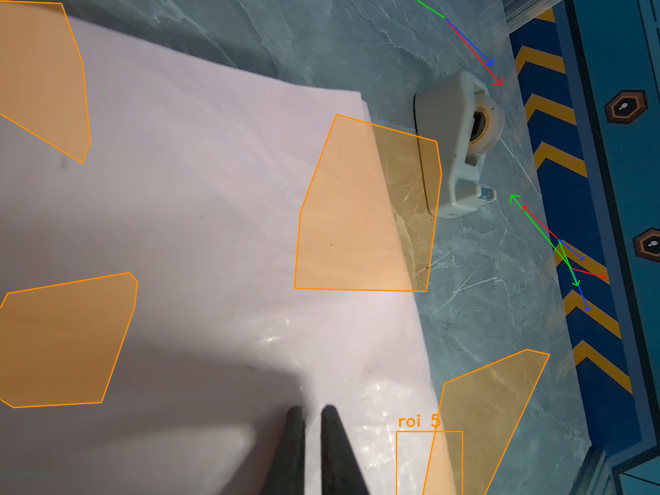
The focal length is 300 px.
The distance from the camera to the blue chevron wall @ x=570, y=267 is 0.55m.
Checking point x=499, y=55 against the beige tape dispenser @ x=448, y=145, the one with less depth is the beige tape dispenser @ x=448, y=145.
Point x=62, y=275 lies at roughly 0.06m from the camera.
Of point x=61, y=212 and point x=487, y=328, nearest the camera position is point x=61, y=212.
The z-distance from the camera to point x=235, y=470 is 0.08m.
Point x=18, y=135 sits 0.06m from the camera.
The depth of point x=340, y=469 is 0.07m.
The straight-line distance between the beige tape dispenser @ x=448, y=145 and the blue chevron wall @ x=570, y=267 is 0.42m.
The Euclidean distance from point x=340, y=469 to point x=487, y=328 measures 0.32m.
